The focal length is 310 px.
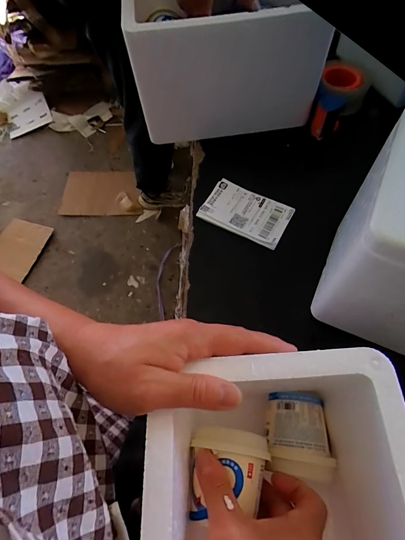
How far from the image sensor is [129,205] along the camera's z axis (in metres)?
1.479

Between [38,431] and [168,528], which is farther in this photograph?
[168,528]

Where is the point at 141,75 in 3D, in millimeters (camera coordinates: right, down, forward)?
(-88, -280, 444)

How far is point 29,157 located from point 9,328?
6.252ft

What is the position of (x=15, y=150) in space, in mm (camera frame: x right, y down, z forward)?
(-1065, -681, 1766)

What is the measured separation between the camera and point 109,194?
1510 mm

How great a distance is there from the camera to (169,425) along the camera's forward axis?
20.5 centimetres

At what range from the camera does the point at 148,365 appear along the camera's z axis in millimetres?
198

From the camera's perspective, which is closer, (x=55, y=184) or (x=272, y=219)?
(x=272, y=219)

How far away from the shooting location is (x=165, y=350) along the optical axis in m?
0.206

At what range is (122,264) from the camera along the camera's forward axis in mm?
1379

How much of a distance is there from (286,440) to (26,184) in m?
1.828

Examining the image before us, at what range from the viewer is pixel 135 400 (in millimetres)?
191

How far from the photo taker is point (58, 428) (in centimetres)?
15.9

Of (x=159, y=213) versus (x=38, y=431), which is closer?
(x=38, y=431)

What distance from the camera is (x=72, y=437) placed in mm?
163

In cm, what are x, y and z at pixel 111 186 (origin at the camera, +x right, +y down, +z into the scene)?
(-44.4, -41.1, 151.9)

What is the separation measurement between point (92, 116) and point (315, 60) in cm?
156.2

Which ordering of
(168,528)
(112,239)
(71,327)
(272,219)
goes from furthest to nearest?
(112,239) → (272,219) → (71,327) → (168,528)

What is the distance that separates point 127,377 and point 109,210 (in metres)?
1.435

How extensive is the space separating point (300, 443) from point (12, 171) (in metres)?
1.984

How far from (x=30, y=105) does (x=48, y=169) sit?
0.460 meters

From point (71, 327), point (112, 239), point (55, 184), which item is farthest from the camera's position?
point (55, 184)
